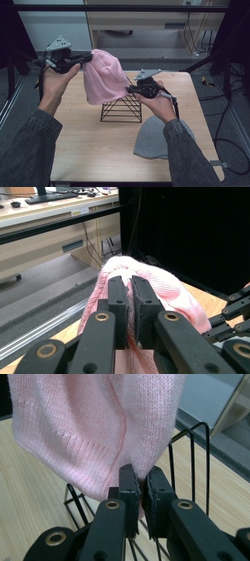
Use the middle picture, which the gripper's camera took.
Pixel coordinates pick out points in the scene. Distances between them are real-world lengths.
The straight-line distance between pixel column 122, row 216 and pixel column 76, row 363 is 1.46 meters.
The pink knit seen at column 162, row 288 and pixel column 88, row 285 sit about 1.52 meters from each other.
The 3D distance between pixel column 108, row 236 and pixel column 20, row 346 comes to 1.25 meters.
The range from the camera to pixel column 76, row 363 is 0.05 meters.
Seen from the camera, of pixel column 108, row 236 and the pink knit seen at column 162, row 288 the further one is pixel column 108, row 236.
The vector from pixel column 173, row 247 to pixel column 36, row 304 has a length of 1.27 meters.
